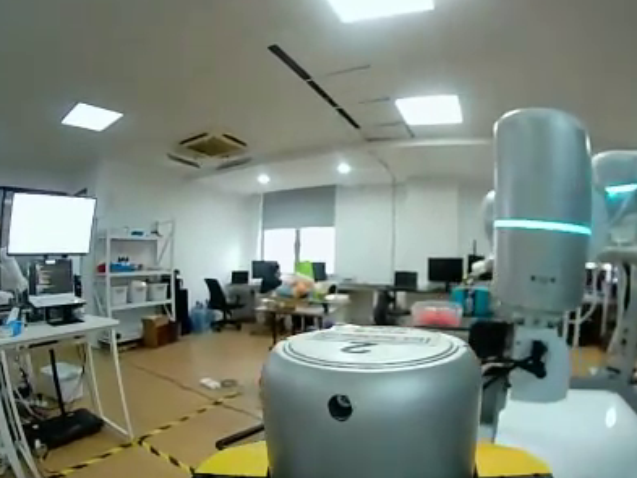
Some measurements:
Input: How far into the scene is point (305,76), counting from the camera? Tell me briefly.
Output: 2.71 meters.
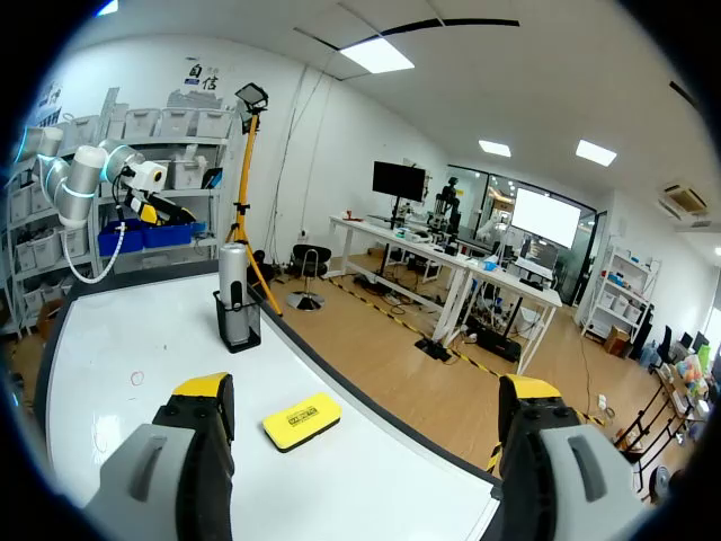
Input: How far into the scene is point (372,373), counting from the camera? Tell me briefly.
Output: 1.48 meters.
